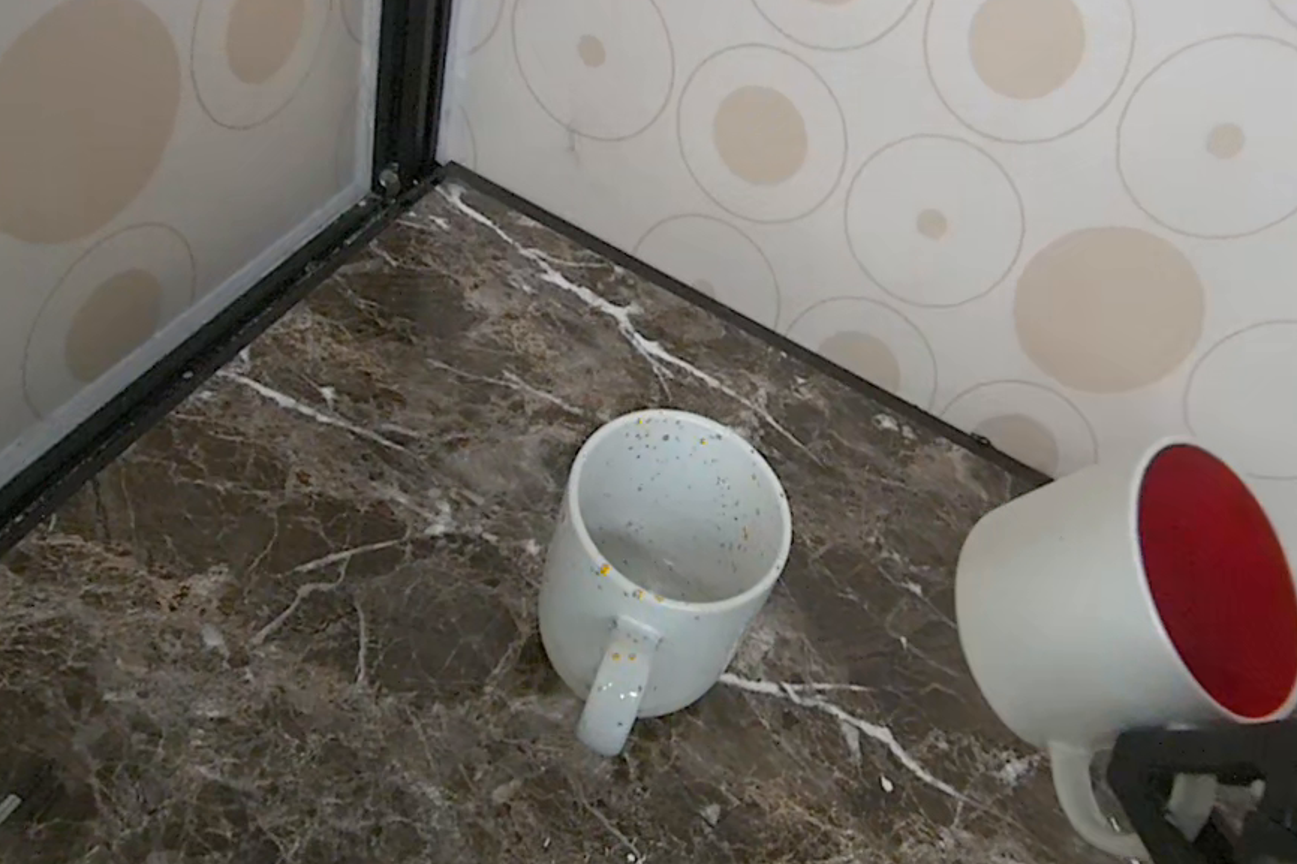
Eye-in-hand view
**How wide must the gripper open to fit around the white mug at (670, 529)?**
7.8 cm

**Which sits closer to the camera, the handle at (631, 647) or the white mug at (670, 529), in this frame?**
the handle

